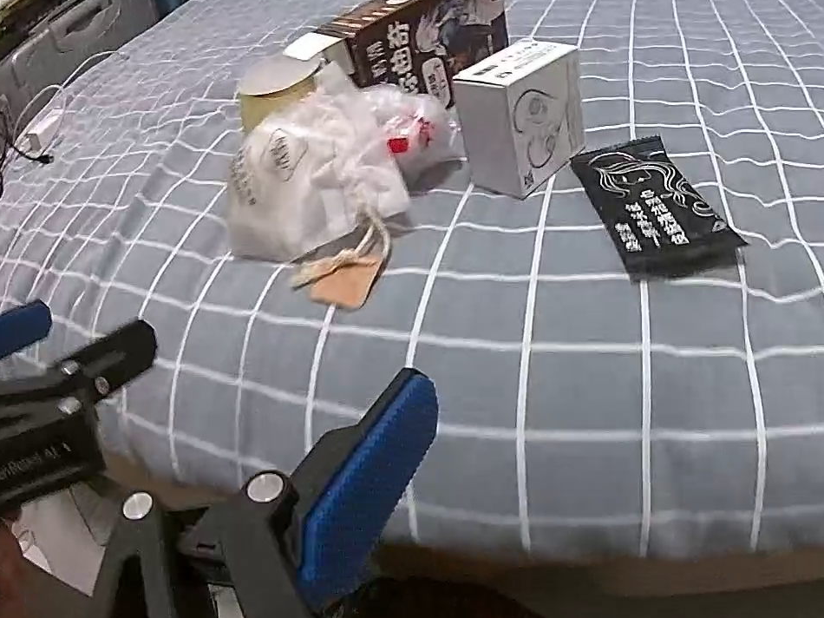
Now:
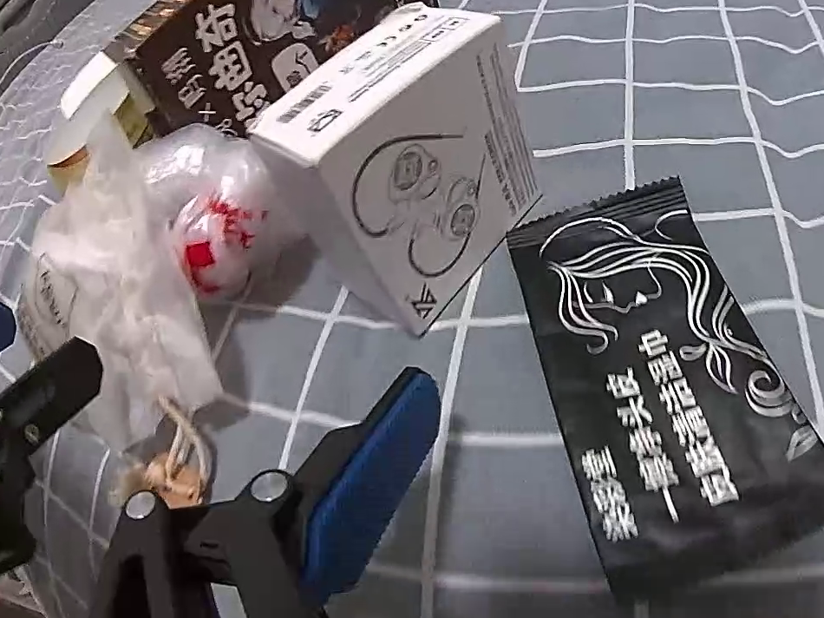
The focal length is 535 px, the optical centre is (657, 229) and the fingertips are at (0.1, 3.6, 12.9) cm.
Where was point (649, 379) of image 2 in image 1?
[646, 206]
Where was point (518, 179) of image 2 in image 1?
[575, 133]
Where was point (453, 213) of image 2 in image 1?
[547, 138]
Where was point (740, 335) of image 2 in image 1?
[689, 191]
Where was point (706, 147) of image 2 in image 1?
[674, 128]
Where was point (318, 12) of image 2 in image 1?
[449, 42]
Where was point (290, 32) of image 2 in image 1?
[434, 50]
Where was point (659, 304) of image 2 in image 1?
[650, 181]
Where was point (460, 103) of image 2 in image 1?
[557, 84]
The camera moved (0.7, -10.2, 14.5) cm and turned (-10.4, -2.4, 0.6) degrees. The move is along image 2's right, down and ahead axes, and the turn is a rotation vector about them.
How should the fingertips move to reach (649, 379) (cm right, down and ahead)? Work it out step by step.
Same point in image 1: (646, 206)
Lens distortion: small
Corrected for the turn = (646, 206) rotated by (10.4, 2.4, -0.6) degrees = (668, 107)
Parallax in y = 107 − 379 = -272 px
Pixels from centre = 107 − 229 = -122 px
Depth = (focal length × move down − pixels from centre × move ahead) ÷ parallax = (535 × (-10.2) − (-122) × 14.5) ÷ (-272) = (-5457 − (-1769)) ÷ (-272) = -3688 ÷ (-272) = 13.6 cm
Right of the camera = (x − centre x) × depth ÷ focal length = (649 − 657) × 13.6 ÷ 535 = -0.2 cm
Down from the camera = (y − centre y) × depth ÷ focal length = (379 − 229) × 13.6 ÷ 535 = 3.8 cm
From the fingertips = (right, down, depth) − fingertips = (-0.2, 3.8, 13.6) − (0.1, 3.6, 12.9) = (-0.3, 0.2, 0.7) cm
If I closed now, would that point be between the fingertips? maybe
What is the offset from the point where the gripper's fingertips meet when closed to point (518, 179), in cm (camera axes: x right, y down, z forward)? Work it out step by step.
Same point in image 1: (575, 133)
Lens distortion: small
Corrected for the turn = (575, 133) rotated by (10.4, 2.4, -0.6) degrees = (593, 30)
Parallax in y = 30 − 179 = -149 px
Pixels from centre = 30 − 229 = -199 px
Depth = (focal length × move down − pixels from centre × move ahead) ÷ parallax = (535 × (-10.2) − (-199) × 14.5) ÷ (-149) = (-5457 − (-2885.5)) ÷ (-149) = -2571.5 ÷ (-149) = 17.3 cm
Right of the camera = (x − centre x) × depth ÷ focal length = (518 − 657) × 17.3 ÷ 535 = -4.5 cm
Down from the camera = (y − centre y) × depth ÷ focal length = (179 − 229) × 17.3 ÷ 535 = -1.6 cm
From the fingertips = (right, down, depth) − fingertips = (-4.5, -1.6, 17.3) − (0.1, 3.6, 12.9) = (-4.6, -5.2, 4.4) cm
If I closed now, would that point be between the fingertips? no
